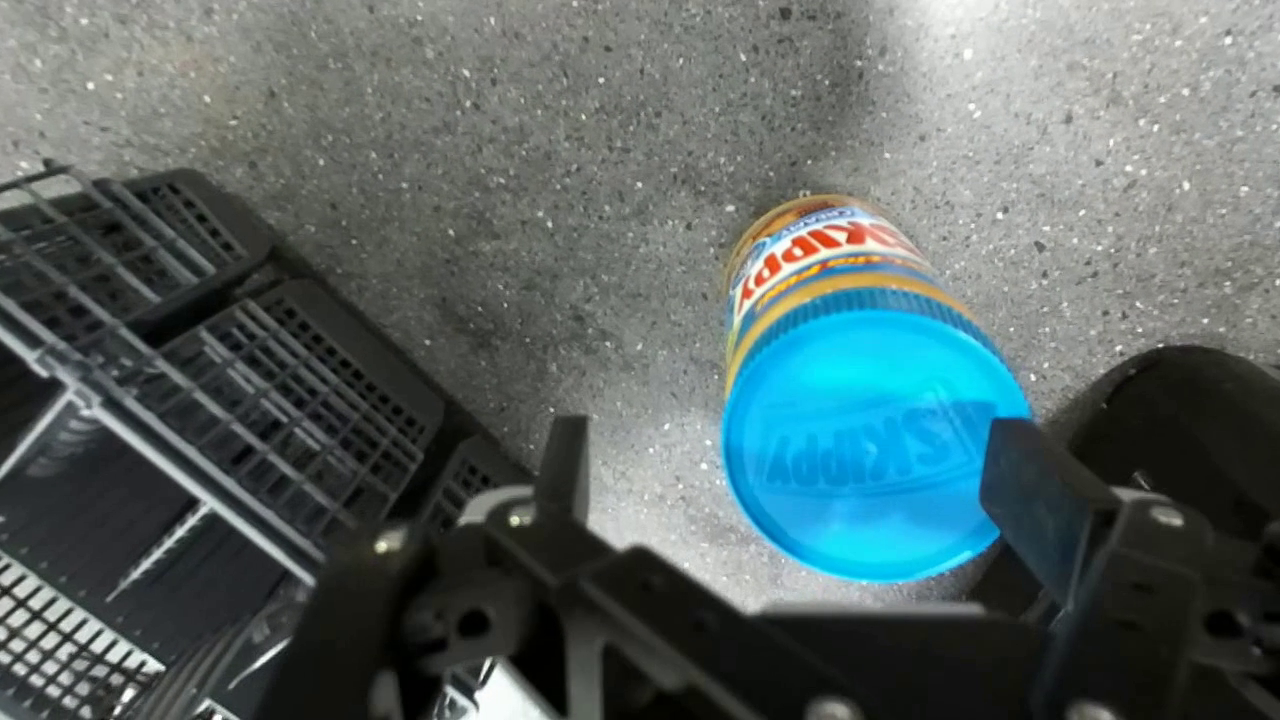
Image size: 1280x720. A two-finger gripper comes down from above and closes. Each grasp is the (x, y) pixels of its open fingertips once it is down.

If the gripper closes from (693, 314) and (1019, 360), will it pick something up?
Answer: Yes

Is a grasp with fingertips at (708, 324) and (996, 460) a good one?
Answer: Yes

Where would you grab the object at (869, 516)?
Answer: [[689, 448], [1032, 340]]

